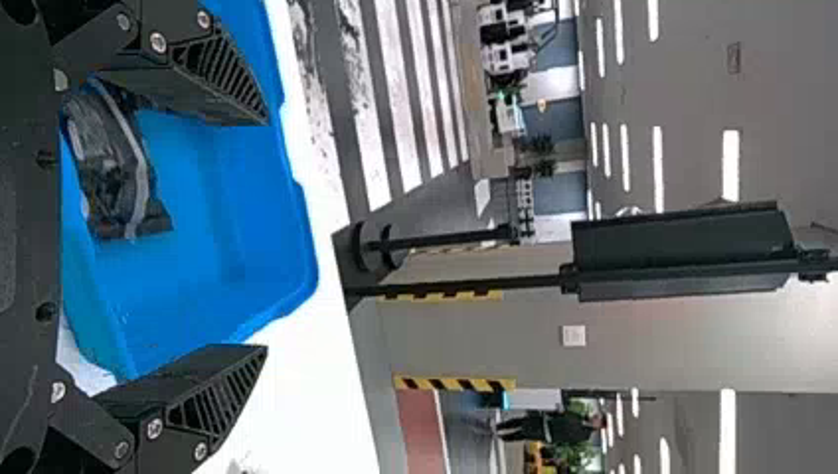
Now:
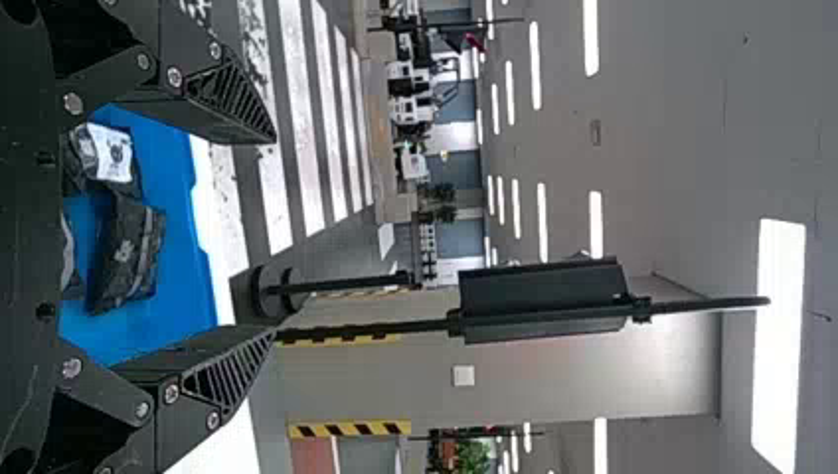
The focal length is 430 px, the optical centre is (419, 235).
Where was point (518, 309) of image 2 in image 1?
[646, 263]
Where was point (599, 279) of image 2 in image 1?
[754, 228]
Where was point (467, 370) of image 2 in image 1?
[578, 330]
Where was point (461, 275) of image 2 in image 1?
[575, 226]
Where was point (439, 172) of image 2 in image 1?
[536, 124]
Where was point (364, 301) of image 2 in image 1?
[465, 256]
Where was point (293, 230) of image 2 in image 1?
[391, 186]
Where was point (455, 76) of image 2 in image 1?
[553, 15]
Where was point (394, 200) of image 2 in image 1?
[490, 155]
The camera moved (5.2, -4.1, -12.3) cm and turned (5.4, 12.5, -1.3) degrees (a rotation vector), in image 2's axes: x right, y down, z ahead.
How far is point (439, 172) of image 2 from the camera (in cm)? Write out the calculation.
Same point in image 1: (536, 124)
Lens distortion: small
With the camera's turn undone = (536, 124) rotated by (-5.4, -12.5, 1.3) degrees = (440, 171)
Disparity in x = 440 - 439 = 1 px, too small to triangulate
Depth ≈ 1063.4 cm
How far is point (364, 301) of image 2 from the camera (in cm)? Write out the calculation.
Same point in image 1: (465, 256)
Lens distortion: small
With the camera's turn undone = (465, 256) rotated by (-5.4, -12.5, 1.3) degrees = (370, 297)
Disparity in x = 370 - 364 = 6 px, too small to triangulate
Depth ≈ 314.3 cm
